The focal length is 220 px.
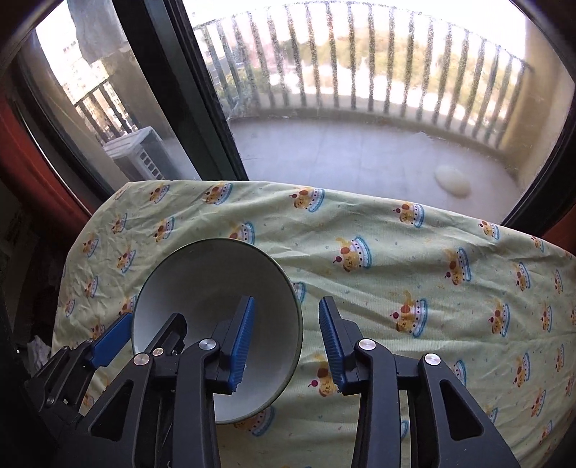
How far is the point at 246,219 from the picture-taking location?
0.241m

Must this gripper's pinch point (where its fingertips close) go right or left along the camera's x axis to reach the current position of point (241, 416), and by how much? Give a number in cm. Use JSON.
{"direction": "left", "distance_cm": 2.6}

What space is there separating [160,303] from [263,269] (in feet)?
0.289

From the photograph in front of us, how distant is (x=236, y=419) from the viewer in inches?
3.69

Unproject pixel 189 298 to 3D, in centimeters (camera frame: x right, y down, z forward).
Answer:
(-7.7, 4.1, 16.1)

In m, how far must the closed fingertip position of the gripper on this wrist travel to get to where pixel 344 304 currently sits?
0.075

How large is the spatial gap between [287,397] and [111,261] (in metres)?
0.299

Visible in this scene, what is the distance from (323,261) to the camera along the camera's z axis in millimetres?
205

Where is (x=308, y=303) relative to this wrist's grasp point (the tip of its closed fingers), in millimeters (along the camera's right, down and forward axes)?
(19, 13, 61)

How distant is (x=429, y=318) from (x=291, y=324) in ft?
0.438

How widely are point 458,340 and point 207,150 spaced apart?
0.502 meters

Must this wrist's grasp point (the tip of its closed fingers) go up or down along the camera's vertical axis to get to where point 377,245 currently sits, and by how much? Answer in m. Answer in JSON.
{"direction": "up", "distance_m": 0.038}

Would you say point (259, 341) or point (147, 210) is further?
point (147, 210)

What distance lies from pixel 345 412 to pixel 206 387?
13.9 centimetres

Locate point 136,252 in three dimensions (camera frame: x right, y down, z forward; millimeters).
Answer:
(-202, 8, 251)

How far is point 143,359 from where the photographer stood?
65 millimetres

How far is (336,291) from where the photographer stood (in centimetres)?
19.1

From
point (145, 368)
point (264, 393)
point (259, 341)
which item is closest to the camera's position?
point (145, 368)

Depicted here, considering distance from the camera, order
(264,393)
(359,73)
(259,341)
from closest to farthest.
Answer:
(264,393) < (259,341) < (359,73)

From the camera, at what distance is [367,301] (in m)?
0.181

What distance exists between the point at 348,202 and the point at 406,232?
0.071 m

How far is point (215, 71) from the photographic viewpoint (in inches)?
11.90

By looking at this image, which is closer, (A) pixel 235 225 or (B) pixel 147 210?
(A) pixel 235 225

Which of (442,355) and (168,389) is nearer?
(168,389)

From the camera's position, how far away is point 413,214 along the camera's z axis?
212 mm

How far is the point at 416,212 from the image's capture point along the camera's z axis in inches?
8.36

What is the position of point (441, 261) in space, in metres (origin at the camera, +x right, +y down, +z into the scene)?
(0.155, 0.014, 0.182)
